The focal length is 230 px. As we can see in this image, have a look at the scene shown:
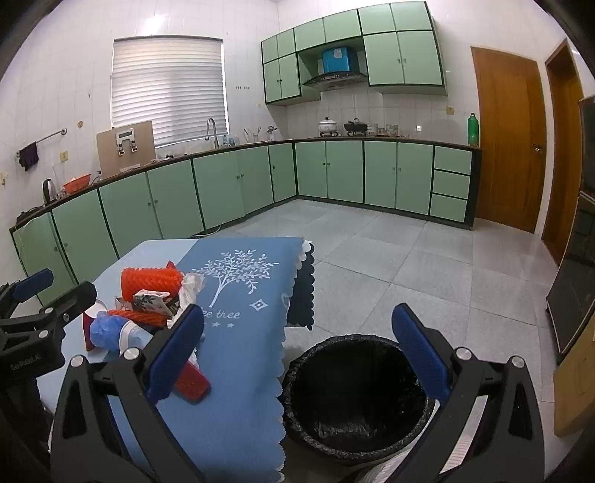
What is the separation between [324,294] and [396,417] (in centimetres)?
78.3

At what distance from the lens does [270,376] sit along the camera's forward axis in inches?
10.87

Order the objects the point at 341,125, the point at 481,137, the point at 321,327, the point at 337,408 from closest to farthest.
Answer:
the point at 337,408
the point at 321,327
the point at 481,137
the point at 341,125

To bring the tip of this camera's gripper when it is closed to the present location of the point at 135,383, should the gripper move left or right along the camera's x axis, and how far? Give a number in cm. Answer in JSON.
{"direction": "left", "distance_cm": 5.3}

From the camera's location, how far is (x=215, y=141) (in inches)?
87.60

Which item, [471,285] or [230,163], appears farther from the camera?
[230,163]

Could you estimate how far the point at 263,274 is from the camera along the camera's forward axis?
478 millimetres

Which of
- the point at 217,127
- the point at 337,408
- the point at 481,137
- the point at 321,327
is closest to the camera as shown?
the point at 337,408

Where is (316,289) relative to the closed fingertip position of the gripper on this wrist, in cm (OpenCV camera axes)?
(9.5, 21.6, 109.9)

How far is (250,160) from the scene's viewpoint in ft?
7.213

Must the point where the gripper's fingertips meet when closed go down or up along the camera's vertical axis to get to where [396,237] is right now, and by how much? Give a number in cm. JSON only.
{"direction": "up", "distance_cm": 8.2}

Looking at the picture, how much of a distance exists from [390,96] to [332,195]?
1413 mm

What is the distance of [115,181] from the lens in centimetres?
125.3

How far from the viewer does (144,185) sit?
145.7 cm

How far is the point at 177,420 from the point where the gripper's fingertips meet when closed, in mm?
243

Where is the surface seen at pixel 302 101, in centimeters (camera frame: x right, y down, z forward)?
(4.8, -197.7, 273.3)

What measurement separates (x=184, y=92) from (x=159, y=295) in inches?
101.65

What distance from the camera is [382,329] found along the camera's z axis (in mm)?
912

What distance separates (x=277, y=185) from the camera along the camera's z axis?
8.557ft

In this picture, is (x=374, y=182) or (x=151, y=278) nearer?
(x=151, y=278)

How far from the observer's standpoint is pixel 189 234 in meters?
1.891

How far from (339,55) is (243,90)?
50.96 inches

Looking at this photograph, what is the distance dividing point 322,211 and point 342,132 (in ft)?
3.671

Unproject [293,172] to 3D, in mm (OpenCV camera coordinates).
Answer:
(-69, -880, 2760)

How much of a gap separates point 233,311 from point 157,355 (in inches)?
12.78

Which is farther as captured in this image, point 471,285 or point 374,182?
point 374,182

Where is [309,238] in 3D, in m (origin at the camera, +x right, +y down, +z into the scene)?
(0.083, -0.037, 1.813)
